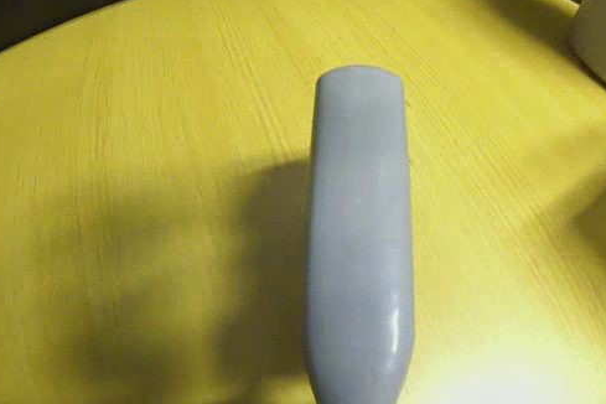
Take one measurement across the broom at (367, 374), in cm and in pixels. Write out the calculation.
Real span ≈ 2.6 cm
Opposite edges: (309, 373), (406, 375)
Span in the image = √((406 - 309)² + (375 - 373)²) = 97 px
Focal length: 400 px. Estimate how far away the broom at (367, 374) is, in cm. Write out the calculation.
Distance = focal length · real span / span in the image = 400 · 2.6 / 97 = 10.7 cm
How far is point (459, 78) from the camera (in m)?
0.266
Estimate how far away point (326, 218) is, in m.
0.109
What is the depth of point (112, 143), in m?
0.212
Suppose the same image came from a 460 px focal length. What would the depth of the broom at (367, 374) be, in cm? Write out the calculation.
Distance = focal length · real span / span in the image = 460 · 2.6 / 97 = 12.3 cm
